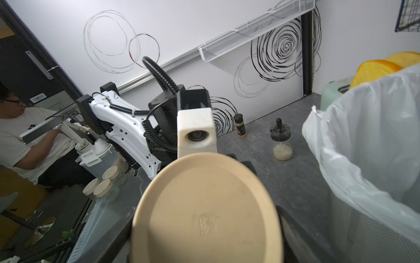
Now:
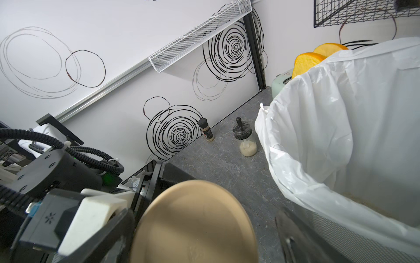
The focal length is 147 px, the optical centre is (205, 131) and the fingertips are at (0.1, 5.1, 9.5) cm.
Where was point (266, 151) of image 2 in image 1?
[316, 152]
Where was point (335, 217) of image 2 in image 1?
[393, 227]
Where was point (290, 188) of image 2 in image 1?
[345, 189]
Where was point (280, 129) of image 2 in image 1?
[335, 134]
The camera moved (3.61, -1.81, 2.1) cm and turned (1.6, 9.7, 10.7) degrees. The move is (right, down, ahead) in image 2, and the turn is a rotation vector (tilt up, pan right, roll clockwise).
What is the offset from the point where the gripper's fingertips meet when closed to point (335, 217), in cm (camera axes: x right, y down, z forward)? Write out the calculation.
Match in image 1: (393, 227)
Lens distortion: small
With the camera's turn undone = (393, 227) rotated by (-1.6, -9.7, -10.7) degrees = (352, 187)
Shift in y = 187 - 217 = -30 px
Pixels from centre = 187 - 131 = 56 px
Depth = (focal length · move down - pixels from centre · move ahead) / shift = (147 · (-1.81) - 56 · 2.1) / (-30) = (-266.07 - 117.6) / (-30) = -383.67 / (-30) = 12.8 cm
Right of the camera ≈ 11.3 cm
Down from the camera ≈ 7.1 cm
From the fingertips = (right, down, depth) - fingertips = (11.3, 7.1, 12.8) - (0.1, 5.1, 9.5) = (11.2, 2.0, 3.3) cm
Would closing now pinch that exact spot? no
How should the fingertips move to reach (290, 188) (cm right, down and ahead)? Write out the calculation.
Match in image 1: (345, 189)
Lens distortion: small
With the camera's turn undone = (345, 189) rotated by (-1.6, -9.7, -10.7) degrees = (312, 164)
Shift in y = 164 - 188 = -24 px
Pixels from centre = 164 - 131 = 33 px
Depth = (focal length · move down - pixels from centre · move ahead) / shift = (147 · (-1.81) - 33 · 2.1) / (-24) = (-266.07 - 69.3) / (-24) = -335.37 / (-24) = 14.0 cm
Right of the camera ≈ 8.1 cm
Down from the camera ≈ 5.1 cm
From the fingertips = (right, down, depth) - fingertips = (8.1, 5.1, 14.0) - (0.1, 5.1, 9.5) = (8.0, 0.0, 4.5) cm
Would closing now pinch that exact spot? no
